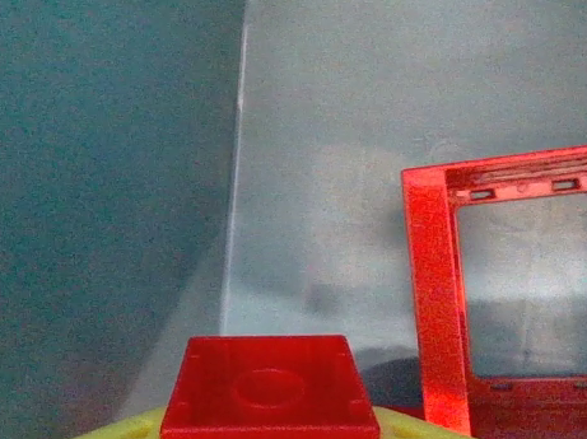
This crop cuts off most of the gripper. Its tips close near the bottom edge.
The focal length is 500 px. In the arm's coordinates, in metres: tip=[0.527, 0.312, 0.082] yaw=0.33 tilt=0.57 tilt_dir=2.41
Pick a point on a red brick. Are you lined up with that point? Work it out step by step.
Red brick: pixel (270, 425)
Spot straight below the gripper: (270, 431)
Error right in the image ≈ 0.007 m
Error up in the image ≈ 0.009 m
Image right, in the arm's axes = (cos(yaw), sin(yaw)) = (cos(0.33), sin(0.33)) = (0.946, 0.324)
Image up, in the arm's axes = (-sin(yaw), cos(yaw)) = (-0.324, 0.946)
Move = error right · image right + error up · image up = 0.007 · (0.946, 0.324) + 0.009 · (-0.324, 0.946) = (0.004, 0.011) m
Goal = tip + move = (0.527, 0.312) + (0.004, 0.011) = (0.531, 0.323) m
Length of the move = √(0.004² + 0.011²) = 0.012 m
Lined up (within 0.02 m)? 0.012 < 0.02, so yes
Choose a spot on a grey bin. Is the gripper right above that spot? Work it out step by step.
Grey bin: pixel (43, 191)
Spot straight below the gripper: (270, 431)
Error right in the image ≈ -0.032 m
Error up in the image ≈ 0.044 m
Image right, in the arm's axes = (cos(yaw), sin(yaw)) = (cos(0.33), sin(0.33)) = (0.946, 0.324)
Image up, in the arm's axes = (-sin(yaw), cos(yaw)) = (-0.324, 0.946)
Move = error right · image right + error up · image up = -0.032 · (0.946, 0.324) + 0.044 · (-0.324, 0.946) = (-0.045, 0.031) m
Goal = tip + move = (0.527, 0.312) + (-0.045, 0.031) = (0.482, 0.343) m
Length of the move = √((-0.045)² + 0.031²) = 0.055 m
Lined up (within 0.02 m)? 0.055 ≥ 0.02, so no
